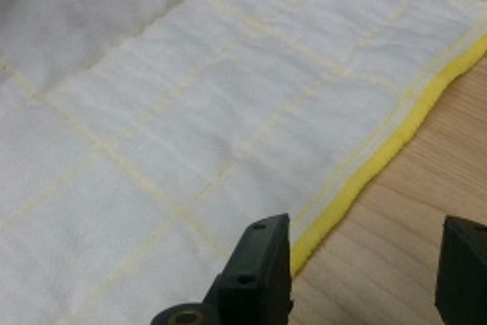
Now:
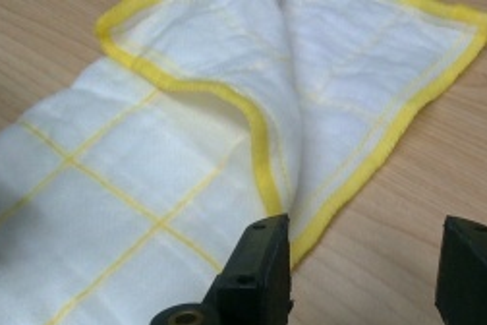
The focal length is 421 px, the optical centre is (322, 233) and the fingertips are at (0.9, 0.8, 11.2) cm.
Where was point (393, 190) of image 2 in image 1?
[421, 165]
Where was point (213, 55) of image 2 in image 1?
[236, 26]
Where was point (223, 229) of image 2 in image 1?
[248, 206]
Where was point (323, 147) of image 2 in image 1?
[349, 121]
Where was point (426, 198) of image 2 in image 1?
[456, 173]
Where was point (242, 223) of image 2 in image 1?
[268, 198]
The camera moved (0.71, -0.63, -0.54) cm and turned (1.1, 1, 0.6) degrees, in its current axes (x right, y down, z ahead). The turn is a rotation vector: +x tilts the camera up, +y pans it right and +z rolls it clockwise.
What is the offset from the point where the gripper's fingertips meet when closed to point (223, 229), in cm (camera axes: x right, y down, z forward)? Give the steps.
Same point in image 1: (248, 206)
Lens distortion: small
With the camera's turn undone = (248, 206) rotated by (-1.1, -1, -0.6) degrees = (240, 215)
Shift in x = 240 - 223 = 17 px
Pixels from centre = 240 - 322 = -82 px
Depth = (focal length × move right - pixels from centre × move ahead) / shift = (421 × 0.71 - (-82) × (-0.54)) / 17 = (298.91 - 44.28) / 17 = 254.63 / 17 = 15.0 cm
Right of the camera = (x - centre x) × depth / focal length = (223 - 322) × 15.0 / 421 = -3.5 cm
Down from the camera = (y - centre y) × depth / focal length = (229 - 233) × 15.0 / 421 = -0.1 cm
Offset = (right, down, depth) - fingertips = (-3.5, -0.1, 15.0) - (0.9, 0.8, 11.2) = (-4.4, -0.9, 3.8) cm
Would closing now pinch that exact spot? no
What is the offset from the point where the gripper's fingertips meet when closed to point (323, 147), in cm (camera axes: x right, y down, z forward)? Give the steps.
Same point in image 1: (349, 121)
Lens distortion: small
With the camera's turn undone = (349, 121) rotated by (-1.1, -1, -0.6) degrees = (340, 129)
Shift in y = 129 - 147 = -18 px
Pixels from centre = 129 - 233 = -104 px
Depth = (focal length × move down - pixels from centre × move ahead) / shift = (421 × (-0.63) - (-104) × (-0.54)) / (-18) = (-265.23 - 56.16) / (-18) = -321.39 / (-18) = 17.9 cm
Right of the camera = (x - centre x) × depth / focal length = (323 - 322) × 17.9 / 421 = 0.0 cm
Down from the camera = (y - centre y) × depth / focal length = (147 - 233) × 17.9 / 421 = -3.7 cm
Offset = (right, down, depth) - fingertips = (0.0, -3.7, 17.9) - (0.9, 0.8, 11.2) = (-0.9, -4.5, 6.7) cm
Would closing now pinch that exact spot? no
